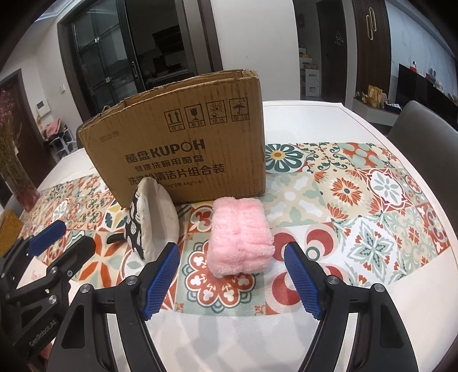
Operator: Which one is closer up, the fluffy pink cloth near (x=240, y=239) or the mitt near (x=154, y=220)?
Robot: The fluffy pink cloth.
